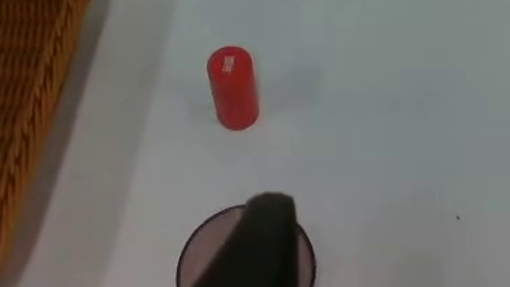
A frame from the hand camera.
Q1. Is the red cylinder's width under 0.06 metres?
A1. yes

